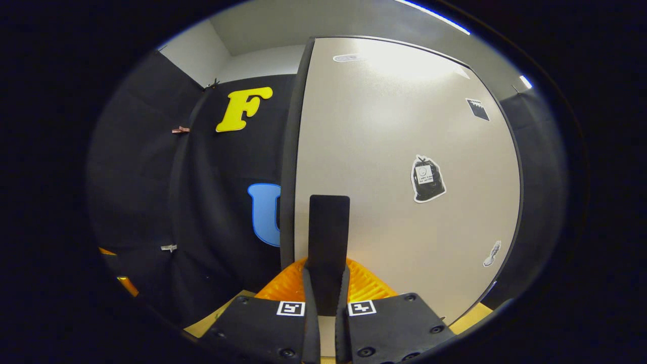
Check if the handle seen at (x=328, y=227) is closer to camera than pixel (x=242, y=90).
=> yes
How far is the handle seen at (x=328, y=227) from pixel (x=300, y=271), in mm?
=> 48
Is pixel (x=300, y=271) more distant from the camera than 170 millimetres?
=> no
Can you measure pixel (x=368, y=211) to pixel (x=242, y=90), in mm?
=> 925
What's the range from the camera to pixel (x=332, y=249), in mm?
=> 109
